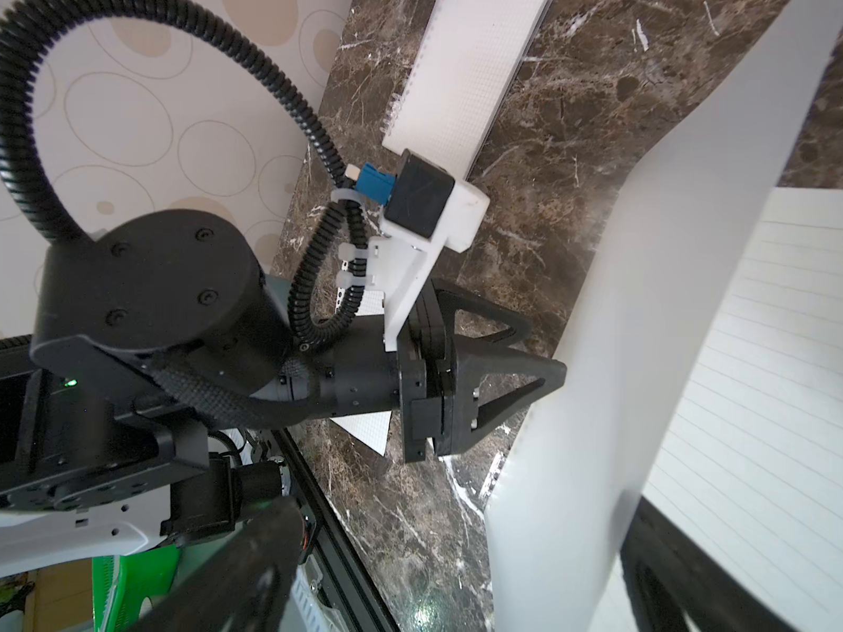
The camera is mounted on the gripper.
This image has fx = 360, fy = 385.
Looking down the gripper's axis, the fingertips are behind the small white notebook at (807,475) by 6.5cm.
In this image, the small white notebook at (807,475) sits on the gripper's right.
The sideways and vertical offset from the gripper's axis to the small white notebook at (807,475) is 17.7cm right and 6.0cm down.
